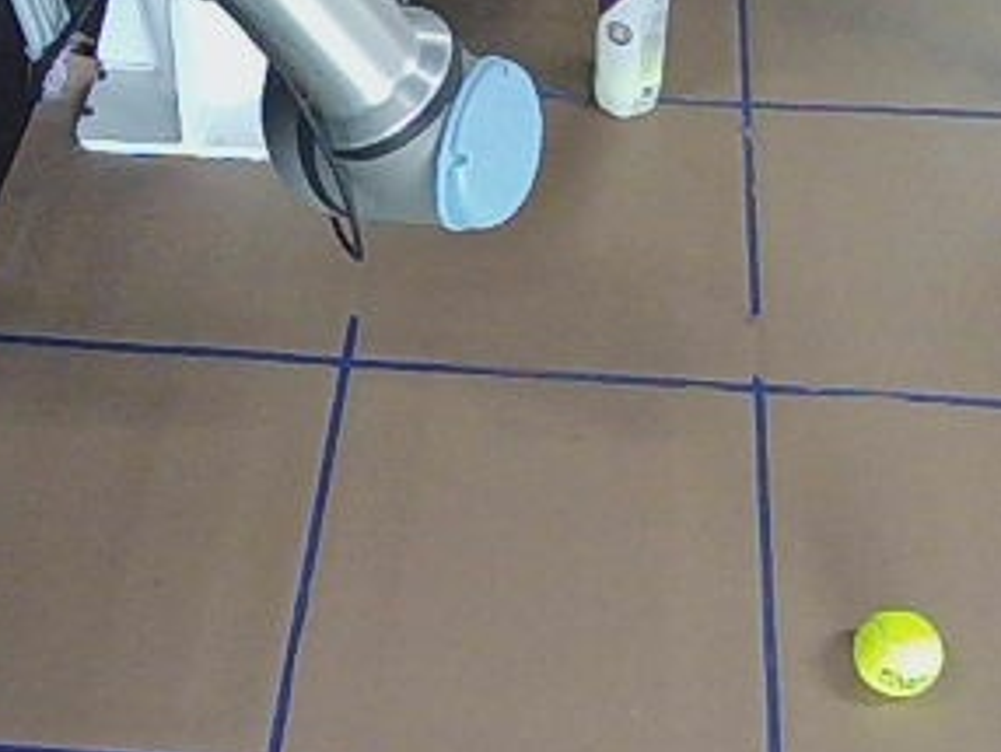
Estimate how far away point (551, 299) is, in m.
1.299
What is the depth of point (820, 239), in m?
1.348
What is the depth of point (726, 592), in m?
1.115
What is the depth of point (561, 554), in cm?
112.9
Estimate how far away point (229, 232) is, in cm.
134.7
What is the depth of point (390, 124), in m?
0.837
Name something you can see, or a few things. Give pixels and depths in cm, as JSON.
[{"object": "Wilson tennis ball", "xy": [897, 652], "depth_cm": 101.9}]
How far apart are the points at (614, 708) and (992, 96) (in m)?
0.869
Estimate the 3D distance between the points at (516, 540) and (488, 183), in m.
0.376
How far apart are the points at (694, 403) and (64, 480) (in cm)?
58.7
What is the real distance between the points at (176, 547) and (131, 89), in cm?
59.3
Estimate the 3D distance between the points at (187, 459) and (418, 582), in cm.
25.0
